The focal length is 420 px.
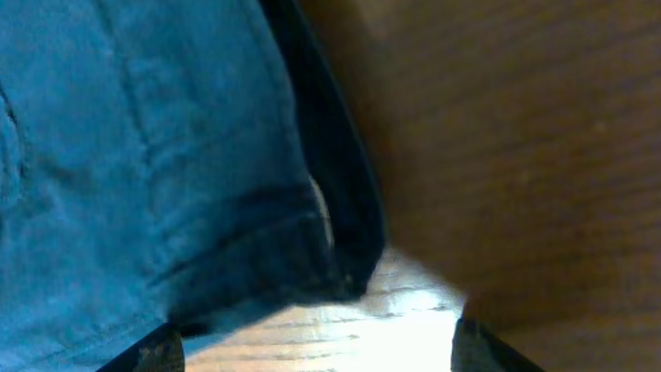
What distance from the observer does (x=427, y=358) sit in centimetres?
10.0

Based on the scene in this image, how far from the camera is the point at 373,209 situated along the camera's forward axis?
0.325 feet

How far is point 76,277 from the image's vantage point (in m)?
0.132

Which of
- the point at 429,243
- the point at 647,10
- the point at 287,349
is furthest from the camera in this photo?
the point at 287,349

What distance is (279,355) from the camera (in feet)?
0.392

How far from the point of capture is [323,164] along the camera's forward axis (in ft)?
0.334

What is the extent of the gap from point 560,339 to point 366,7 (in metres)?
0.082

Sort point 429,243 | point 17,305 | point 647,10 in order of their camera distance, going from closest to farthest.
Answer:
point 647,10
point 429,243
point 17,305

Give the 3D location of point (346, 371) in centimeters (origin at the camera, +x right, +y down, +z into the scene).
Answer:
(0.4, 5.0, 11.0)

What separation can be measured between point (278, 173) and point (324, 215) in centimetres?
1.5

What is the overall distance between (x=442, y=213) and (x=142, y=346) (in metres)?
0.067

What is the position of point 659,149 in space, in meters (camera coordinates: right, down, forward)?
(0.058, -0.006, 0.076)

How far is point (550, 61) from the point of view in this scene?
0.081 meters

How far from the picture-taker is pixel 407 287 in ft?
0.328

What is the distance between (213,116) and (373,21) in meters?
0.044

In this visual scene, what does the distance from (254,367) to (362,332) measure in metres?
0.040

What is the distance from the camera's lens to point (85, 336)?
0.443ft

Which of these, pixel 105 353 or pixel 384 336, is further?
pixel 105 353

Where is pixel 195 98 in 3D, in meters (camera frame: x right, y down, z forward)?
(-0.034, -0.022, 0.104)

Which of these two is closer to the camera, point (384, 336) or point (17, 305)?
point (384, 336)

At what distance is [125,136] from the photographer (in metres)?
0.115

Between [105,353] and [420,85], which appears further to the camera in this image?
[105,353]

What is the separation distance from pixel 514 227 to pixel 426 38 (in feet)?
0.144
